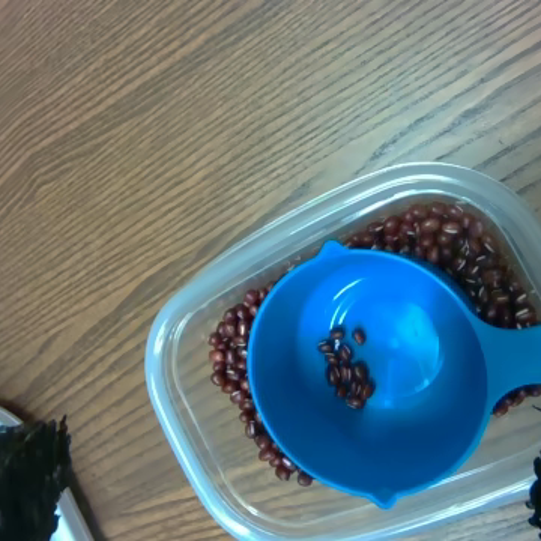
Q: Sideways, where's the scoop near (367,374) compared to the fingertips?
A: 25 millimeters right, roughly.
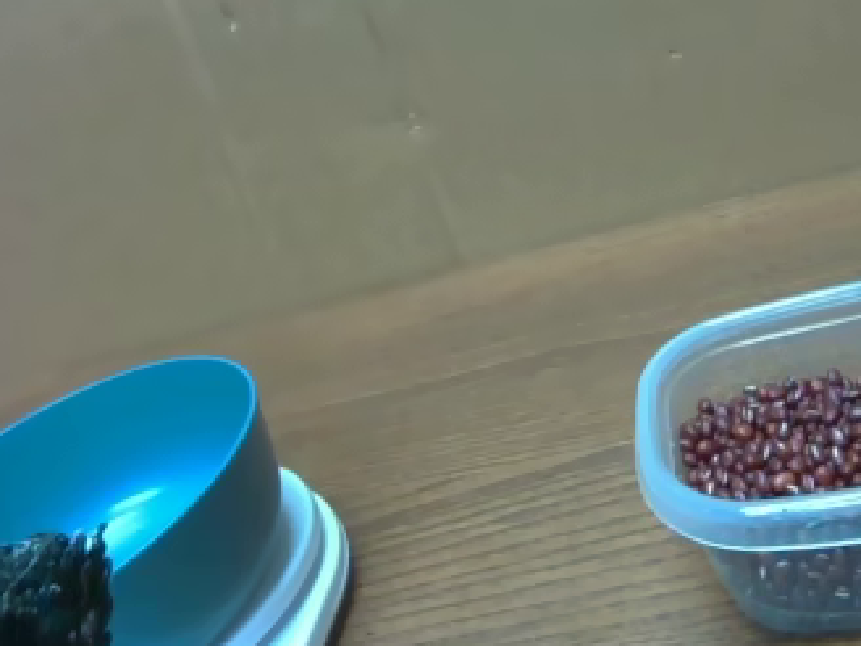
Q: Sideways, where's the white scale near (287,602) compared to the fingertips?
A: 97 millimeters left, roughly.
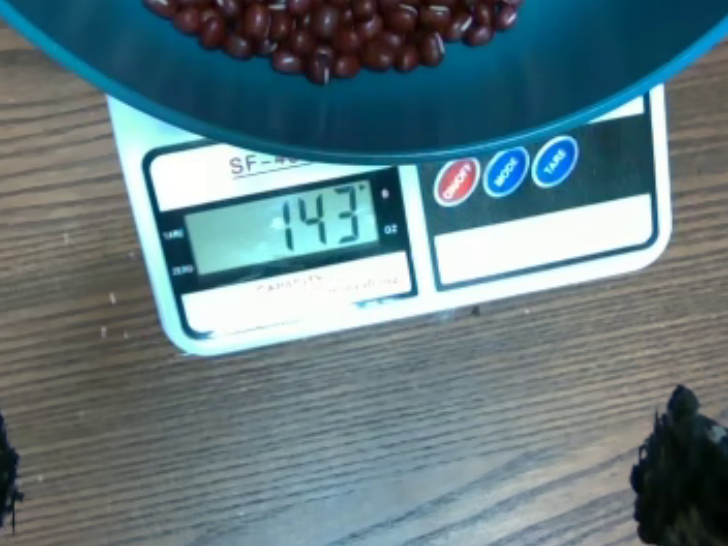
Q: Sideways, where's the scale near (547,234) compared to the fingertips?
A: 60 millimeters right, roughly.
